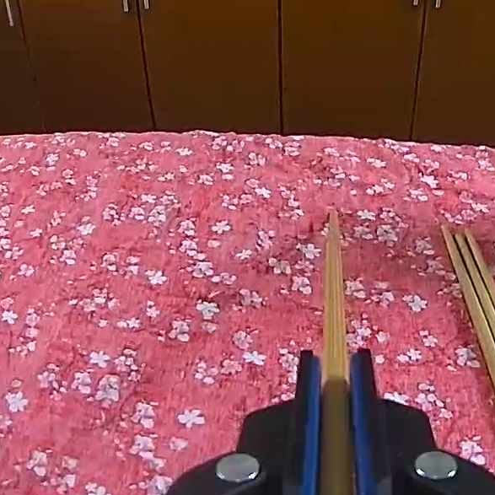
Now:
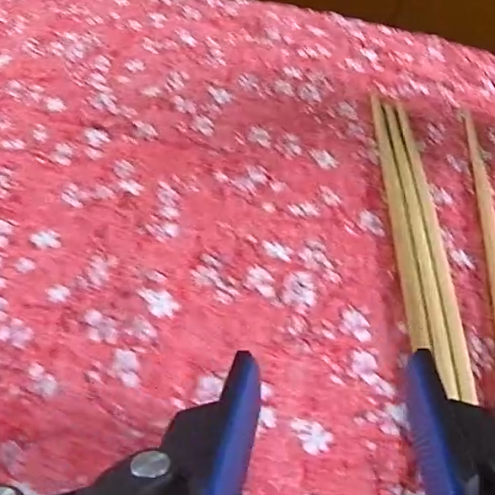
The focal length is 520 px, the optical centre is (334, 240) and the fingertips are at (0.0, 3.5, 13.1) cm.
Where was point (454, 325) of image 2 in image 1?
out of view
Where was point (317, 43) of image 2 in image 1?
[380, 176]
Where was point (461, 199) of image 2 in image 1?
out of view
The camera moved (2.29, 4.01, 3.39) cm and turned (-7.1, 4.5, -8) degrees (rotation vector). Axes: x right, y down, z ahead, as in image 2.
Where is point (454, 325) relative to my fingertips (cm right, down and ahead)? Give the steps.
In image 1: out of view, so can't triangulate
Estimated depth ≈ 17.7 cm
Right of the camera ≈ 4.2 cm
Down from the camera ≈ 3.0 cm
From the fingertips = (right, down, depth) − fingertips = (4.2, 3.0, 17.7) − (0.0, 3.5, 13.1) = (4.2, -0.5, 4.6) cm
Between the fingers? no
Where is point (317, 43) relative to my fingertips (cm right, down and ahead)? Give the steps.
In image 1: (380, 176)
Lens distortion: too large to triangulate
Estimated depth ≈ 30.8 cm
Right of the camera ≈ -1.1 cm
Down from the camera ≈ -12.3 cm
From the fingertips = (right, down, depth) − fingertips = (-1.1, -12.3, 30.8) − (0.0, 3.5, 13.1) = (-1.1, -15.8, 17.7) cm
Between the fingers? no
